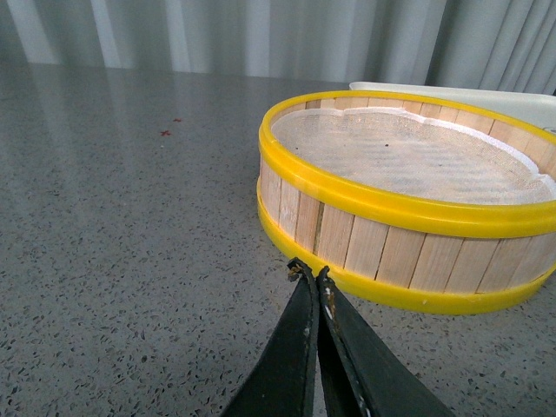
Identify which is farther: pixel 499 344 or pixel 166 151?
pixel 166 151

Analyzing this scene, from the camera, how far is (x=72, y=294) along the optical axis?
188 mm

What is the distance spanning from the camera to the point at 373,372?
6.4 cm

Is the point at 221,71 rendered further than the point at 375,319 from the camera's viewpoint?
Yes

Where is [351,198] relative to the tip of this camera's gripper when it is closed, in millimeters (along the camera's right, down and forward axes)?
(28, -29, 69)

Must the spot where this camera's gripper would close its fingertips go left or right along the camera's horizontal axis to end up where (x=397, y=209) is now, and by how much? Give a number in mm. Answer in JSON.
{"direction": "right", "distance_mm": 48}

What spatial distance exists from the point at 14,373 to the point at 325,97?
29.3 centimetres

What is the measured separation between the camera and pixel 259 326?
17.7 cm

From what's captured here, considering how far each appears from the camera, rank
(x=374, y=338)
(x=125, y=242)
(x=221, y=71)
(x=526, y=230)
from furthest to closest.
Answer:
(x=221, y=71) → (x=125, y=242) → (x=526, y=230) → (x=374, y=338)

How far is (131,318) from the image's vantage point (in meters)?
0.18

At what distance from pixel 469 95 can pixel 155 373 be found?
687 mm

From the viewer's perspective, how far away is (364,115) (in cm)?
34.0

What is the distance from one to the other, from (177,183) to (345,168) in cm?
14.4

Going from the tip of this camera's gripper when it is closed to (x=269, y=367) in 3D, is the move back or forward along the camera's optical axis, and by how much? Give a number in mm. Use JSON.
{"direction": "back", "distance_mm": 37}

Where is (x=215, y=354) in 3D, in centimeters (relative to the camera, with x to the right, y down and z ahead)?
(-2.9, 6.6, 16.2)

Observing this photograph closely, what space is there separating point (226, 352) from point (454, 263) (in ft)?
0.39

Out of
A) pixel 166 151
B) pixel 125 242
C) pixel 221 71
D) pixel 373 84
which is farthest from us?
pixel 221 71

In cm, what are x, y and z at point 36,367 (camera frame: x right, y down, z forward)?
(-10.7, 6.8, 15.2)

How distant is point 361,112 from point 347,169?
3.86 inches

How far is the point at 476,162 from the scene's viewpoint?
0.30 metres

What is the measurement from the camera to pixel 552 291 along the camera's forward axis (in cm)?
21.0

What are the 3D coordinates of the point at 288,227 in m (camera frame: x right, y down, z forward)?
(0.007, 0.008, 0.213)

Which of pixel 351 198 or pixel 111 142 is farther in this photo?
pixel 111 142

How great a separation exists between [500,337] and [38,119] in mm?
514

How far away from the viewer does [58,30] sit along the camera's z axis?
0.68 m

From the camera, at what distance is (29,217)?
0.816ft

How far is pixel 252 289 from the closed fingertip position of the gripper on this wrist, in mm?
103
